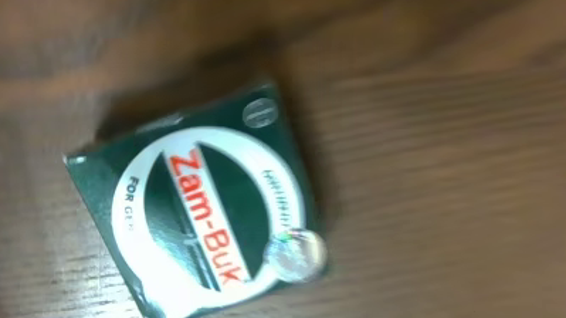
Tell me how far into the scene the dark green carton at (196, 189) sits, measured from the camera. (Unit: metres) Reply in plain English. The dark green carton at (196, 189) sits about 0.136 m away.
Give your best guess for how wide the dark green carton at (196, 189) is. (Unit: metres) Reply in plain English. 0.063 m, roughly.
